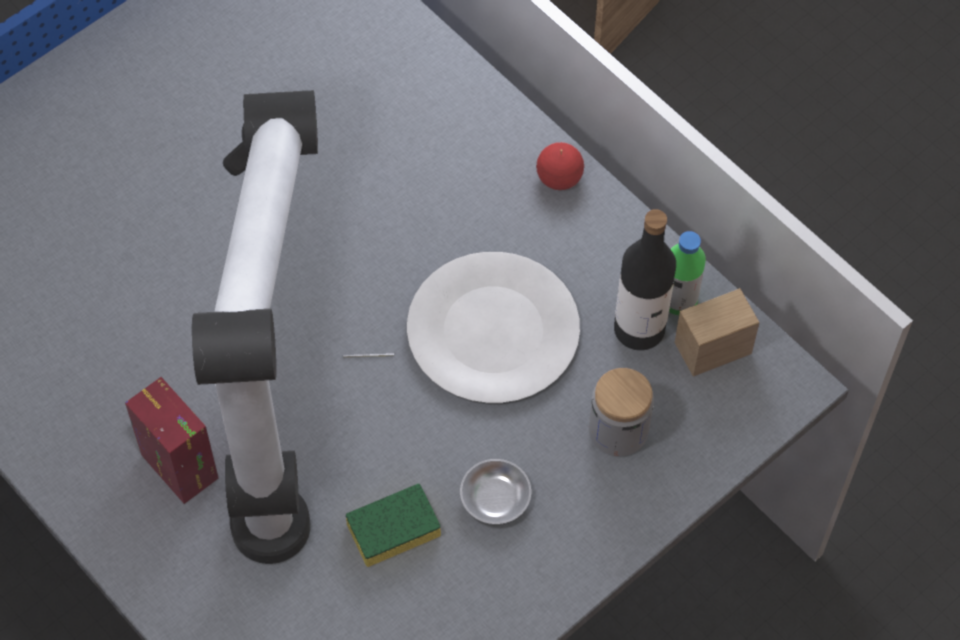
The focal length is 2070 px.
the bowl @ (495, 491) camera depth:
2.91 m.
longest side of the sponge @ (393, 525):
0.11 m.
required jaw opening for the bowl @ (495, 491):
0.10 m.
the plate @ (493, 327) - width:
0.25 m.
